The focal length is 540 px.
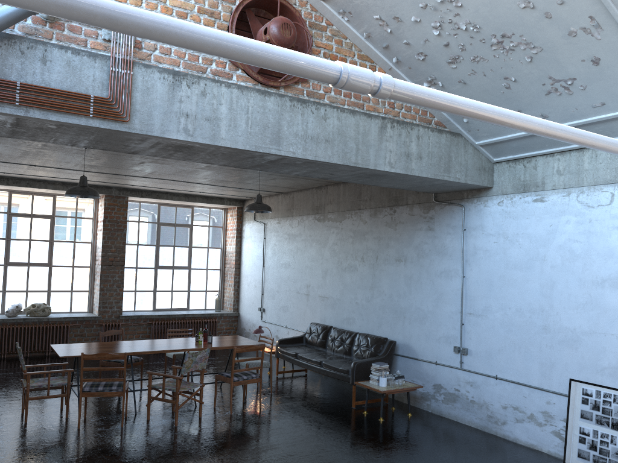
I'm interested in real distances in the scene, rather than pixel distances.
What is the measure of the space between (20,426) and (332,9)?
6.57 metres

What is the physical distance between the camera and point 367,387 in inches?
313

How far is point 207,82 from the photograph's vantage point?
5334 mm

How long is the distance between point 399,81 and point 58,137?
4.04 meters

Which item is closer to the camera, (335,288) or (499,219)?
(499,219)

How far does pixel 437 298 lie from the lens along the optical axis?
836 centimetres

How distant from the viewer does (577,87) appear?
5642 millimetres

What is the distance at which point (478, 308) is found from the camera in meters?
7.68

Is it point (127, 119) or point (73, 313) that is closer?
point (127, 119)

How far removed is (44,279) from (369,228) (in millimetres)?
8020

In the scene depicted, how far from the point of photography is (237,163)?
637cm

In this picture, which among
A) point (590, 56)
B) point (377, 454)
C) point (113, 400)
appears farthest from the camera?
point (113, 400)

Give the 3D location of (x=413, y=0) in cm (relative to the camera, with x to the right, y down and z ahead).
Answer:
(107, -237, 548)

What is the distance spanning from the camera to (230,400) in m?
7.88

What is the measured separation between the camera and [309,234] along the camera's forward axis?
459 inches

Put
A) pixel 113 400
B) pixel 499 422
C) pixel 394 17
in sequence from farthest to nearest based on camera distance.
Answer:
pixel 113 400 → pixel 499 422 → pixel 394 17

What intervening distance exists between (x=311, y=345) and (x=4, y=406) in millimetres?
5279

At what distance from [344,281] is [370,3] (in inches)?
229

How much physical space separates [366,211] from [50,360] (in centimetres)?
737

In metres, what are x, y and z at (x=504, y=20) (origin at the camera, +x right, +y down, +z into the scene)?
(1.91, -2.07, 5.23)

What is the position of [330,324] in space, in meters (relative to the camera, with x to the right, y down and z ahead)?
(0.43, 1.87, 10.79)

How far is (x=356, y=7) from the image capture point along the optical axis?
5.91 meters

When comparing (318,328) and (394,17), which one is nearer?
(394,17)
